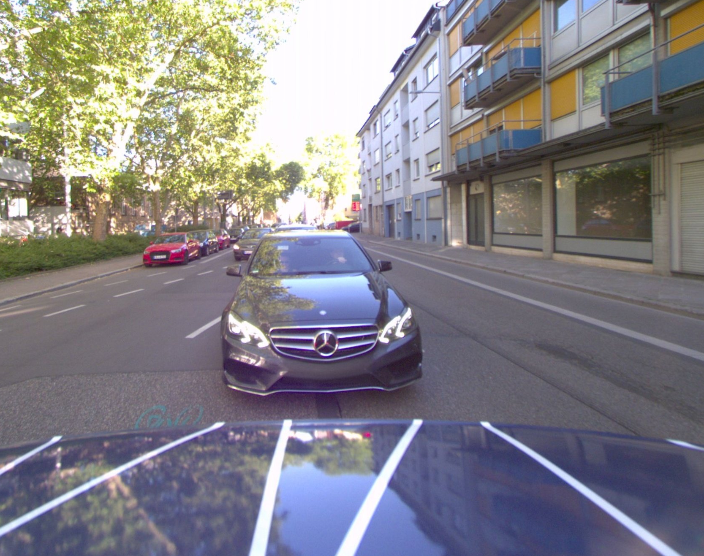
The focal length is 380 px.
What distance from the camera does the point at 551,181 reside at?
13.8 meters

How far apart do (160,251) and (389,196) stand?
2385 centimetres

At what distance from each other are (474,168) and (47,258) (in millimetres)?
16920

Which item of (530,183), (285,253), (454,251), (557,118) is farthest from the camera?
(454,251)

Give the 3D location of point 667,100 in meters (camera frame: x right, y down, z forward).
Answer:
(5.93, -3.48, 8.15)

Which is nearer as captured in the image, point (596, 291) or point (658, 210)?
point (596, 291)

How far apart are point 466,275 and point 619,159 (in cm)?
494

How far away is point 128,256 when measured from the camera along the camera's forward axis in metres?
18.6

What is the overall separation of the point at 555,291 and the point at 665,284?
2.23 m

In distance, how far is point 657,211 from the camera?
1032 cm

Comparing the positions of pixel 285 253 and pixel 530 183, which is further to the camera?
pixel 530 183

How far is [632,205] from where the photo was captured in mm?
18795

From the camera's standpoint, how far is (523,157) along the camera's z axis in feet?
44.2

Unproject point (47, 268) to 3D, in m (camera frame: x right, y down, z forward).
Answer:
(-10.71, -0.27, 11.98)

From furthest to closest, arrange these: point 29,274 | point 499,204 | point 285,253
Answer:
point 499,204, point 29,274, point 285,253

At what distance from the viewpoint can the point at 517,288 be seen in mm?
10679

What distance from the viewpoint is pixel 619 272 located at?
1173cm

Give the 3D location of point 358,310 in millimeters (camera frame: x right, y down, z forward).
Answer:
(20, 289, 3762)

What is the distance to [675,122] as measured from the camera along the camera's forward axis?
916 cm

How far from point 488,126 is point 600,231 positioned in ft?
22.0

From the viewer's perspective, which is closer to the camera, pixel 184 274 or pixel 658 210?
pixel 658 210

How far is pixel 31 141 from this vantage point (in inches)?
538

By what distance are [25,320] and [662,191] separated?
46.8 ft
